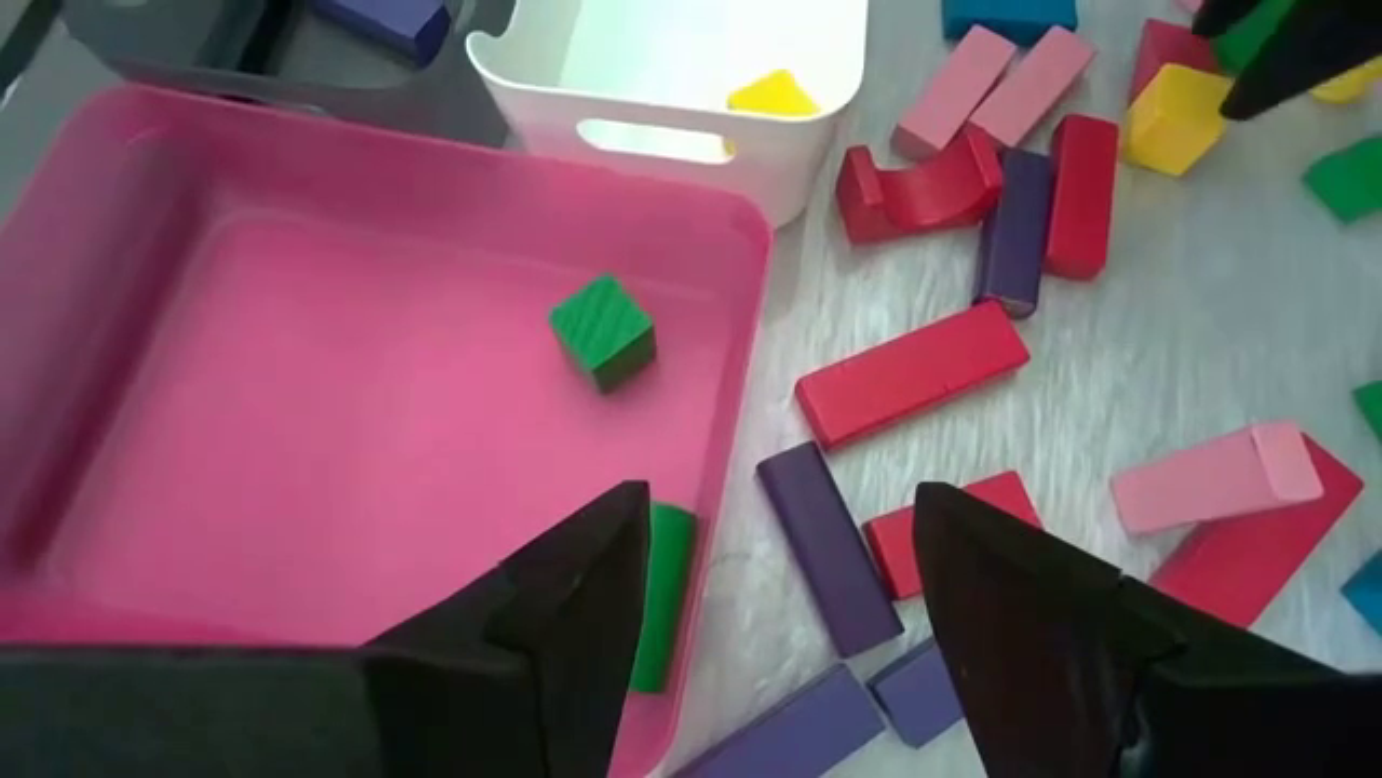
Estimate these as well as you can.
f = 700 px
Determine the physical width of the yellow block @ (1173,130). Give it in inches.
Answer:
1.6 inches.
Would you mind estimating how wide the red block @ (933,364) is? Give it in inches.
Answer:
1.2 inches.
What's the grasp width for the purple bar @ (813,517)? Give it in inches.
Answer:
0.9 inches.
